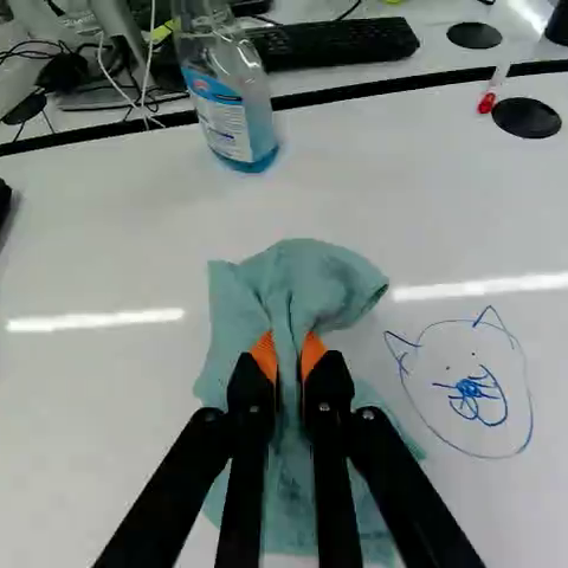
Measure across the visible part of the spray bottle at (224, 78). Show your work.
Physical size ~ 9.0 cm
Edges: (188, 91), (261, 66)
Size in the image = sqrt((261 - 188)**2 + (91 - 66)**2) = 77 px
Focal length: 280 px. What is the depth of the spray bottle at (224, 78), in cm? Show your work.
Depth = focal length * physical size / size in the image = 280 * 9.0 / 77 = 32.7 cm
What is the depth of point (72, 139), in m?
0.468
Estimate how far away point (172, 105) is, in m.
0.469
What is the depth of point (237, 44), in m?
0.290
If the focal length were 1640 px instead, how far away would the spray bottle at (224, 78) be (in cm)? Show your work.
Depth = focal length * physical size / size in the image = 1640 * 9.0 / 77 = 191.7 cm
